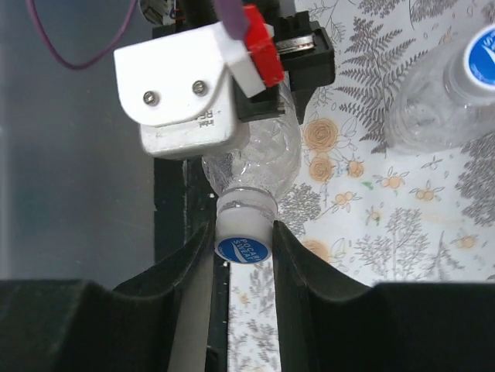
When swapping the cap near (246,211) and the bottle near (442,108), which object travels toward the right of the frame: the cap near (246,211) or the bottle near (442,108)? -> the cap
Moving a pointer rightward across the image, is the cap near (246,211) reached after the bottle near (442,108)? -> no
